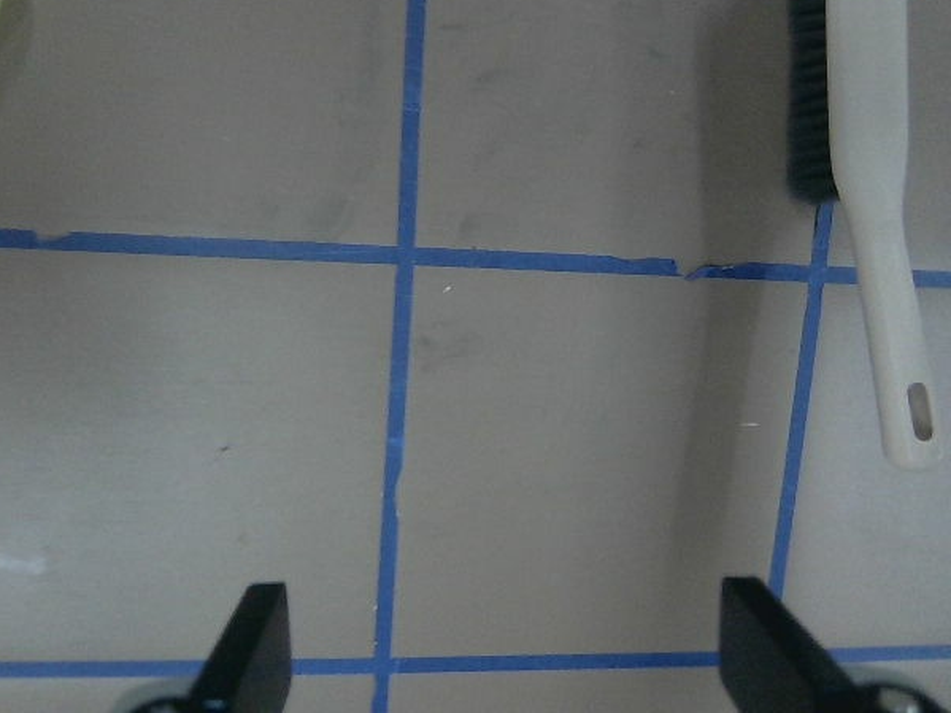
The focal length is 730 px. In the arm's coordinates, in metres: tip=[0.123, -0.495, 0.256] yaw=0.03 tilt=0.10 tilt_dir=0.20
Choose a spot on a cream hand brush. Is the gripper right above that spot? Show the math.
Cream hand brush: pixel (864, 189)
Spot straight below the gripper: (425, 402)
Gap right in the image: about 0.217 m
Gap up in the image: about 0.111 m
Image right, in the arm's axes = (cos(yaw), sin(yaw)) = (cos(0.03), sin(0.03)) = (1.000, 0.030)
Image up, in the arm's axes = (-sin(yaw), cos(yaw)) = (-0.030, 1.000)
Move = gap right * image right + gap up * image up = 0.217 * (1.000, 0.030) + 0.111 * (-0.030, 1.000) = (0.214, 0.118) m
Target = tip + move = (0.123, -0.495) + (0.214, 0.118) = (0.337, -0.377) m
Distance to move = sqrt(0.214^2 + 0.118^2) = 0.244 m
Lined up (within 0.02 m)? 0.244 >= 0.02, so no
